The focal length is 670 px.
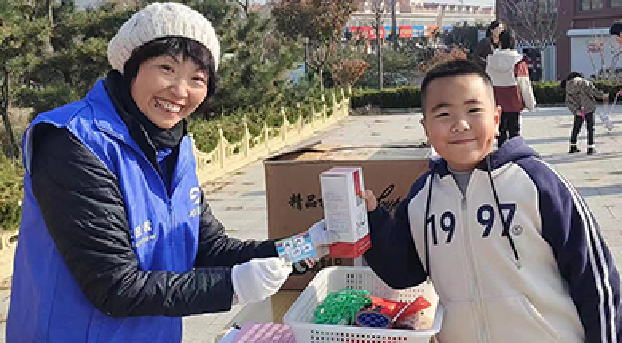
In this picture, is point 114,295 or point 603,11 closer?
point 114,295

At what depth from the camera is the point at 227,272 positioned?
1475mm

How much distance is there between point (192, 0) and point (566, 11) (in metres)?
21.0

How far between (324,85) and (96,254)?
19225 mm

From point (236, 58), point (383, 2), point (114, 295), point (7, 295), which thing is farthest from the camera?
point (383, 2)

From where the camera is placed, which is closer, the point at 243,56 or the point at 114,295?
the point at 114,295

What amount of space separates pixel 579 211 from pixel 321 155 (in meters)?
1.03

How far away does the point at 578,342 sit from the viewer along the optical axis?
61.2 inches

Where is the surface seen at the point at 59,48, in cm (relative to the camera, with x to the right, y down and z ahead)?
(-359, -176, 981)

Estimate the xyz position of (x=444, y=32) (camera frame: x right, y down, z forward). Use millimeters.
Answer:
(7888, -8211, 39129)

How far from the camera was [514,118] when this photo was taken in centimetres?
824

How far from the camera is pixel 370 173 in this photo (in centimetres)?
221

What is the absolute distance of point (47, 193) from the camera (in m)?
1.41

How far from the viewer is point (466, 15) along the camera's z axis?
72.5m

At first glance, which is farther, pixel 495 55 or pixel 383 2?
pixel 383 2

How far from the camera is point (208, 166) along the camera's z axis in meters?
8.51

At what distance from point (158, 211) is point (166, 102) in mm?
250

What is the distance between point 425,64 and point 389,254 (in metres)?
22.0

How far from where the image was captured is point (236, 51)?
13670 mm

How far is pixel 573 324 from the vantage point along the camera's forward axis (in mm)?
1547

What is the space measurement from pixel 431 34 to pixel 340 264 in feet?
105

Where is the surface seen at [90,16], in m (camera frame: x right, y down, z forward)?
(-3.16, -2.22, 9.78)

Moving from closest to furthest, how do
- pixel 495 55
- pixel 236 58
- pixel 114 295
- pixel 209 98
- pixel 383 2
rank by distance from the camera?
1. pixel 114 295
2. pixel 209 98
3. pixel 495 55
4. pixel 236 58
5. pixel 383 2
